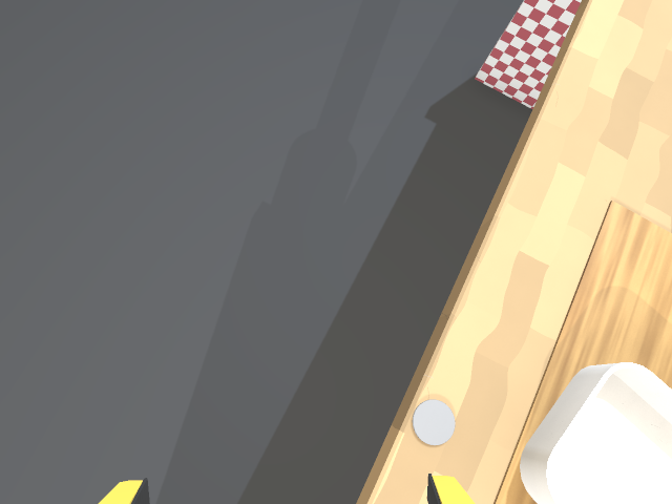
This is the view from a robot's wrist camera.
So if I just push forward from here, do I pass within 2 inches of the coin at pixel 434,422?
No
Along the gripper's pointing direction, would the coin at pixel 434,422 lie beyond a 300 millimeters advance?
No
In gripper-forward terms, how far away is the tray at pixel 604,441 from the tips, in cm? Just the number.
13.0
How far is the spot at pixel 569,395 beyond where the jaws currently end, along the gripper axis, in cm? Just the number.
13.5
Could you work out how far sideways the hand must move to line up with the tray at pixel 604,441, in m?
right by 0.178
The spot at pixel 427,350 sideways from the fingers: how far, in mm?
right by 78
